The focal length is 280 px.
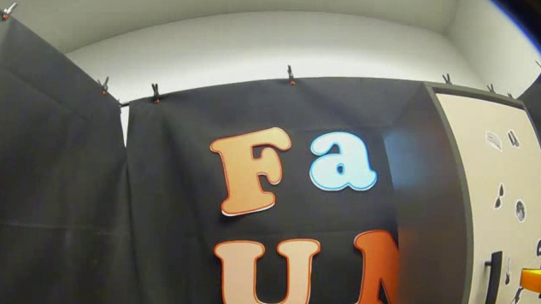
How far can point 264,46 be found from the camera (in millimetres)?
1584

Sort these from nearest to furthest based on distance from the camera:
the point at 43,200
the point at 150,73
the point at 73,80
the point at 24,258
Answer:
the point at 24,258, the point at 43,200, the point at 73,80, the point at 150,73

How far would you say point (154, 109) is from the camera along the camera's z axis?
1.086 meters

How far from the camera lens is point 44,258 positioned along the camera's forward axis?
0.375m

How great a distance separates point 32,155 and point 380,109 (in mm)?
1137

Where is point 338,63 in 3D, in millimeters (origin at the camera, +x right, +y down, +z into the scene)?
(436, -600, 1519)

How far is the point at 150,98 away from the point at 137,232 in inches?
26.83

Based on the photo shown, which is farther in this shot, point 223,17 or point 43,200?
point 223,17

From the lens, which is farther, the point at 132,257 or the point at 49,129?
the point at 132,257

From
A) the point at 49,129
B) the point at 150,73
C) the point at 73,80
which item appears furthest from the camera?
the point at 150,73

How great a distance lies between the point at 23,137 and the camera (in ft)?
1.350

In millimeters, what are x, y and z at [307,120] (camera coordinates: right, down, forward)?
(142, -134, 1019)

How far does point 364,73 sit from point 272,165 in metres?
0.980

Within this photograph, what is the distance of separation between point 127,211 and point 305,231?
1.989ft

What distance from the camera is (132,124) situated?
1009mm

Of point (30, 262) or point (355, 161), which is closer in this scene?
point (30, 262)

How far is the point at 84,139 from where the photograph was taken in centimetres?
67.4

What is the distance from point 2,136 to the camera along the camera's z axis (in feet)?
1.141

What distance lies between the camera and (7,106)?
1.215ft

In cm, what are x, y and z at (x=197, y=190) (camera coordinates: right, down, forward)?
(-24.9, 15.1, 90.5)

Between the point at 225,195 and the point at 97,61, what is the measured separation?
1.618 m

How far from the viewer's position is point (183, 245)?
82.6 centimetres

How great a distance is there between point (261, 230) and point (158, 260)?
35.9 centimetres
